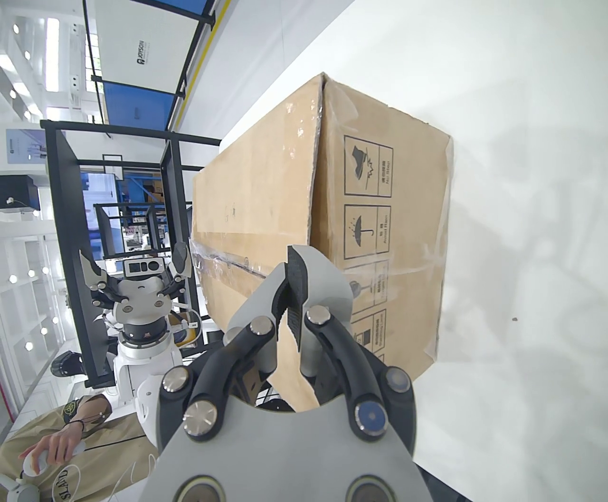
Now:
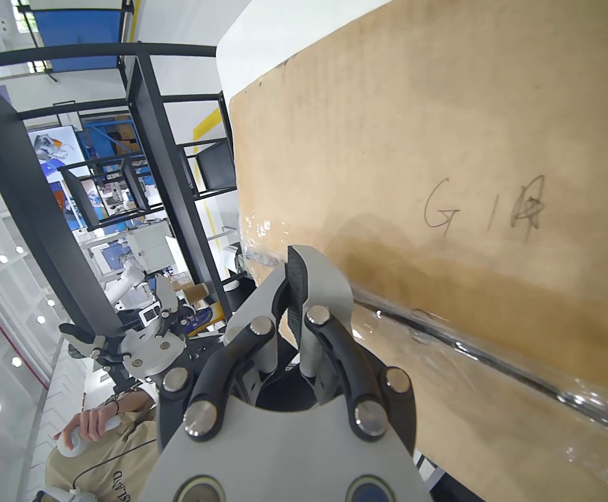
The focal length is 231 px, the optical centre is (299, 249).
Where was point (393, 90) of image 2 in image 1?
[221, 177]
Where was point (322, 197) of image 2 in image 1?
[212, 216]
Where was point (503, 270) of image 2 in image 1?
[234, 229]
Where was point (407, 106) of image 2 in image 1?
[223, 182]
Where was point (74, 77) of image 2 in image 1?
[126, 138]
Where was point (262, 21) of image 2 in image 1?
[243, 131]
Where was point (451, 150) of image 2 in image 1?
[228, 195]
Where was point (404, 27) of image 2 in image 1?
[222, 159]
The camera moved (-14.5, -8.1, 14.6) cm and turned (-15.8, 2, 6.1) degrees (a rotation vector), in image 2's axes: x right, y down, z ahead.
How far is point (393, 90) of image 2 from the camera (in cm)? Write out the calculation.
In image 1: (221, 177)
Lens distortion: too large to triangulate
Depth ≈ 8.2 cm
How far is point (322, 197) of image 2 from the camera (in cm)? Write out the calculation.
In image 1: (212, 216)
Lens distortion: small
Corrected for the turn = (212, 216) rotated by (15.8, -2, -6.1) degrees = (189, 157)
Shift in x = 189 − 322 = -133 px
Pixels from centre = 189 − 299 = -110 px
Depth = (focal length × move right − pixels from centre × move ahead) / shift = (231 × (-14.5) − (-110) × 14.6) / (-133) = (-3349.5 − (-1606)) / (-133) = -1743.5 / (-133) = 13.1 cm
